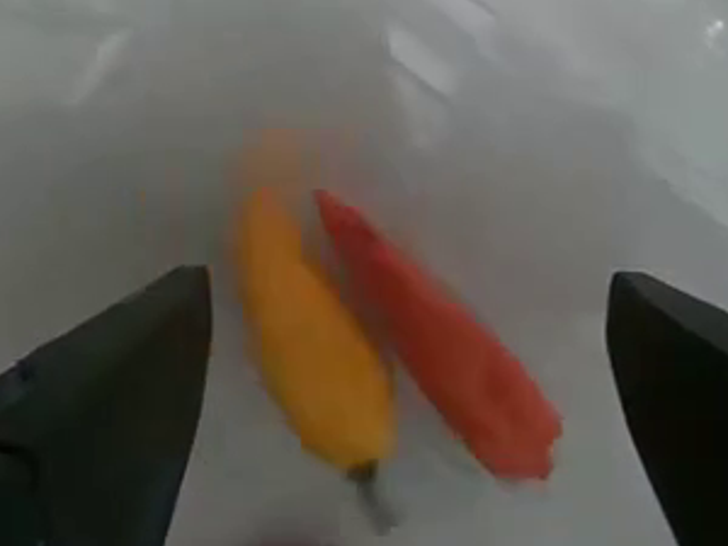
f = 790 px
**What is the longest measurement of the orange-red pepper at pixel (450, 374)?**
6.0 cm

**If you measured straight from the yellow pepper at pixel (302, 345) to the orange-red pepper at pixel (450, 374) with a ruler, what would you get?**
2.5 cm

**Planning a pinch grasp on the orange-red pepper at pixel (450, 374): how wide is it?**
1.4 cm

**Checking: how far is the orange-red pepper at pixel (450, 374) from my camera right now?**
12.1 cm

